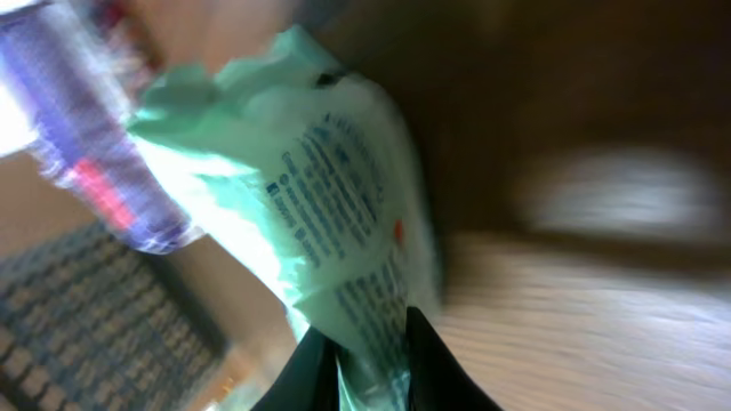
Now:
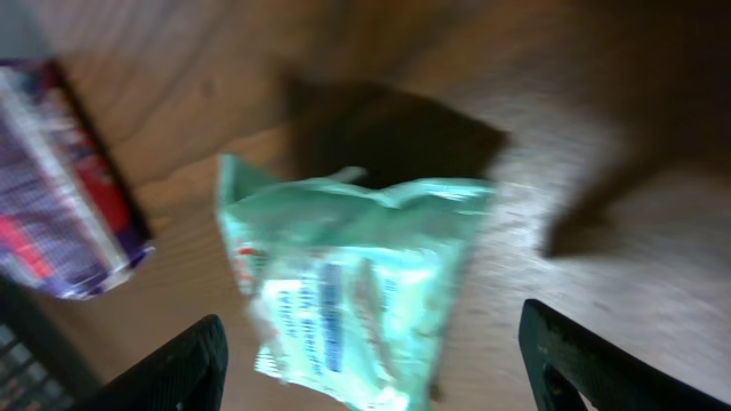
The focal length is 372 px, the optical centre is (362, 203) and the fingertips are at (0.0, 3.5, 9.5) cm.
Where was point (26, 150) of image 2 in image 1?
[94, 93]
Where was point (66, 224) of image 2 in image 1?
[139, 174]
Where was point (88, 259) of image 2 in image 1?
[163, 210]
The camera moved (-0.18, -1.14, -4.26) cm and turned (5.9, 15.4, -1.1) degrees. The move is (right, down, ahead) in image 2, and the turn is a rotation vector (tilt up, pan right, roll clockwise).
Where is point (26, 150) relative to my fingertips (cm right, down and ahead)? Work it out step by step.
Match in image 1: (94, 93)
Lens distortion: small
With the camera's turn undone = (94, 93) rotated by (-5.9, -15.4, 1.1) degrees = (-84, 101)
Shift in x = -84 - 26 = -110 px
Pixels from centre = -84 - 362 = -446 px
Depth = (focal length × move right - pixels from centre × move ahead) / shift = (372 × (-0.18) - (-446) × (-4.26)) / (-110) = (-66.96 - 1899.96) / (-110) = -1966.92 / (-110) = 17.9 cm
Right of the camera ≈ -16.4 cm
Down from the camera ≈ -2.6 cm
Offset = (right, down, depth) - fingertips = (-16.4, -2.6, 17.9) - (0.0, 3.5, 9.5) = (-16.4, -6.1, 8.4) cm
Between the fingers? no
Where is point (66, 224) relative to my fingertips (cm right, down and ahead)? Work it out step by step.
Match in image 1: (139, 174)
Lens distortion: small
With the camera's turn undone = (139, 174) rotated by (-5.9, -15.4, 1.1) degrees = (-26, 204)
Shift in x = -26 - 66 = -92 px
Pixels from centre = -26 - 362 = -388 px
Depth = (focal length × move right - pixels from centre × move ahead) / shift = (372 × (-0.18) - (-388) × (-4.26)) / (-92) = (-66.96 - 1652.88) / (-92) = -1719.84 / (-92) = 18.7 cm
Right of the camera ≈ -15.1 cm
Down from the camera ≈ 1.0 cm
Offset = (right, down, depth) - fingertips = (-15.1, 1.0, 18.7) - (0.0, 3.5, 9.5) = (-15.1, -2.5, 9.2) cm
Between the fingers? no
